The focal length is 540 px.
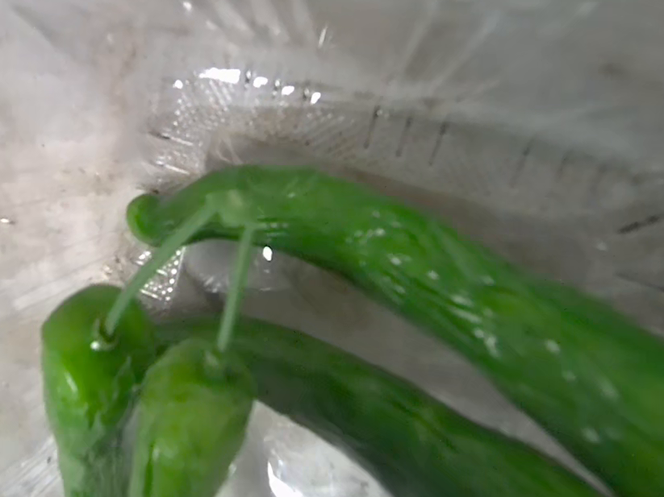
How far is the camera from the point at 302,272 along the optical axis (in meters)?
0.119

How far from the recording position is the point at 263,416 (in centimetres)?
12.8

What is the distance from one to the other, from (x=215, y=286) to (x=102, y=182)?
0.114 ft

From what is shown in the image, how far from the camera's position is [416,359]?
0.399 feet

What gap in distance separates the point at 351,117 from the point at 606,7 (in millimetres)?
42

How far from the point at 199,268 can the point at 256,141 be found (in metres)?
0.030

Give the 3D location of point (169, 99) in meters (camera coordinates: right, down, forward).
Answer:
(-0.035, -0.030, 0.112)

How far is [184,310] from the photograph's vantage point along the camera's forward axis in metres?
0.123

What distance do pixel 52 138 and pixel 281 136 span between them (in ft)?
0.178

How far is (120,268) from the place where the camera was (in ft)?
0.401

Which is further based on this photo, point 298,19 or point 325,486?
point 325,486

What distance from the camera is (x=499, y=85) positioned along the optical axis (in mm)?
109

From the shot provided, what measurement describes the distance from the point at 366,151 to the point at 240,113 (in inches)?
1.02

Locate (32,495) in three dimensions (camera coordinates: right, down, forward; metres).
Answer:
(-0.085, 0.067, 0.141)

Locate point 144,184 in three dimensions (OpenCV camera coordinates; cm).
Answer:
(-4.2, -1.3, 11.7)

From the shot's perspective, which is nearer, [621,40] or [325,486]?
[621,40]

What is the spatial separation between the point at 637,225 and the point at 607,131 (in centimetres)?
1.6

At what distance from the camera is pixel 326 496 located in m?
0.132

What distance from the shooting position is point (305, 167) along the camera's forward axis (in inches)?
4.48

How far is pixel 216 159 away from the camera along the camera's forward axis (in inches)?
4.50
